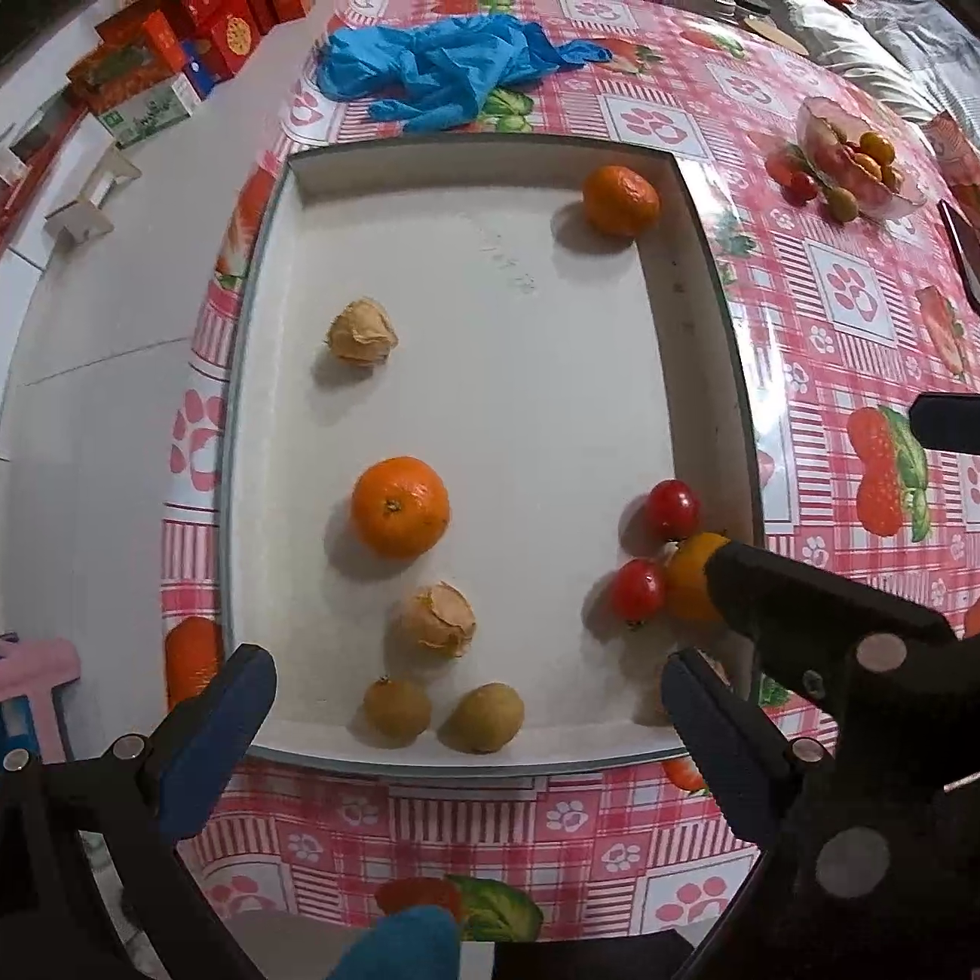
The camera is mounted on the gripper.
[request] Give me the width of the tangerine at (x=400, y=498), please. Measure in m. Tell me briefly.
[reply] Width-wise, the tangerine at (x=400, y=498) comes in at 0.036 m.
[request] Compare the depth of the tangerine at (x=400, y=498) and the shallow white tray at (x=564, y=369); which is closer to the camera? Use a full sentence.
[reply] Of the two, the tangerine at (x=400, y=498) and the shallow white tray at (x=564, y=369), the one nearest the camera is the tangerine.
[request] So how far away from us is the cherry tomato at (x=635, y=597) in this picture (m)? Use a full sentence.
[reply] Along the camera's viewing axis, the cherry tomato at (x=635, y=597) is 0.169 m out.
